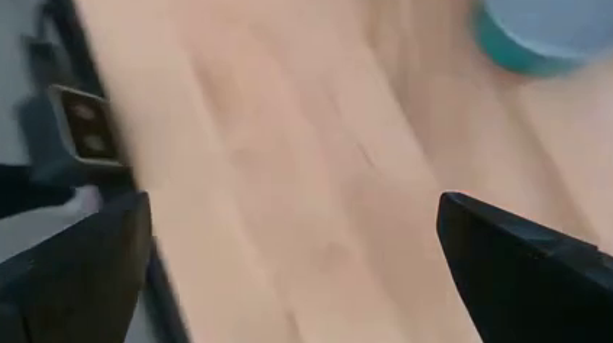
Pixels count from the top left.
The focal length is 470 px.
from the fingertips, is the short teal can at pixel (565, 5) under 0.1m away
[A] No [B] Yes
A
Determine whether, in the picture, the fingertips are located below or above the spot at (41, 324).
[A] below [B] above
B
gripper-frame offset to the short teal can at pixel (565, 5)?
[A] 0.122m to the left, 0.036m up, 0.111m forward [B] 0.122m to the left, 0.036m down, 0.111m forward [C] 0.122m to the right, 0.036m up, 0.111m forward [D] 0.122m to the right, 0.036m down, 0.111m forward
C
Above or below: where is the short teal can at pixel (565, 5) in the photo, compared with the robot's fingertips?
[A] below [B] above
B
